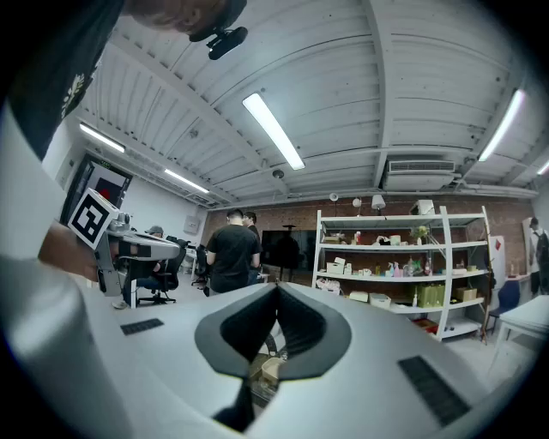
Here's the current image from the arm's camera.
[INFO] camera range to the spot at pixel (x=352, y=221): 6 feet
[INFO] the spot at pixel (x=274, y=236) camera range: 8 feet
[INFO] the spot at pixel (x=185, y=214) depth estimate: 14 feet
